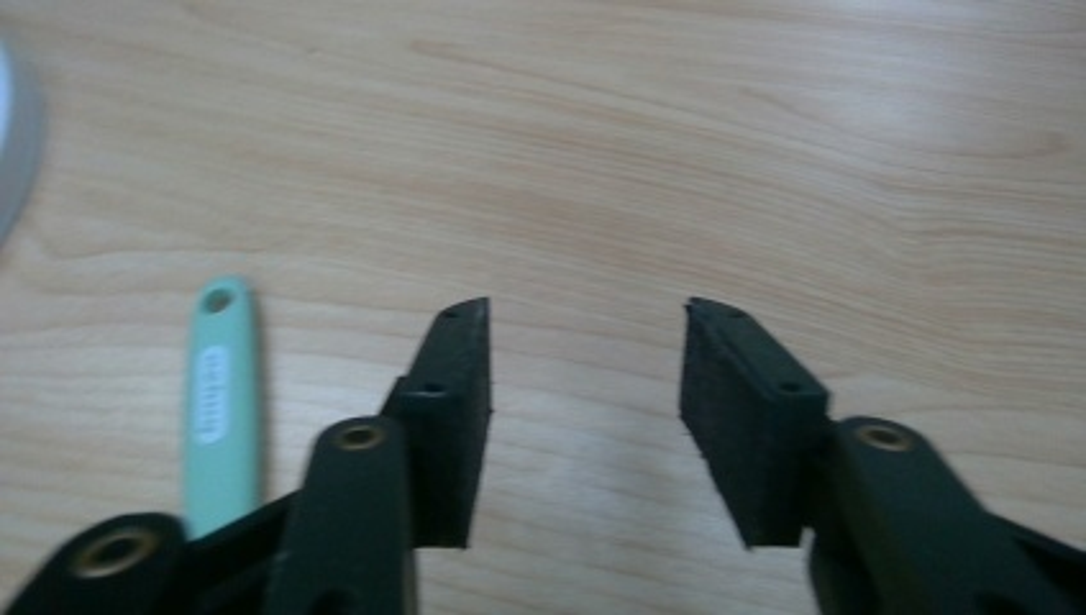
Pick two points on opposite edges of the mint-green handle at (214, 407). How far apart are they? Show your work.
Physical span ~ 1.7 cm
Edges: (185, 407), (259, 407)
Apparent span = 259 - 185 = 74 px
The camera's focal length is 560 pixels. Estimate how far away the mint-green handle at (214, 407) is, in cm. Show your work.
Distance from the camera = focal length * physical span / apparent span = 560 * 1.7 / 74 = 12.9 cm
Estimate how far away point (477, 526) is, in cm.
12.1
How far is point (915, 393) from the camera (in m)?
0.13
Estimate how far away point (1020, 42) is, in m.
0.19
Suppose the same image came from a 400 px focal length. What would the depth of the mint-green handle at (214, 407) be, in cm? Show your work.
Distance from the camera = focal length * physical span / apparent span = 400 * 1.7 / 74 = 9.2 cm
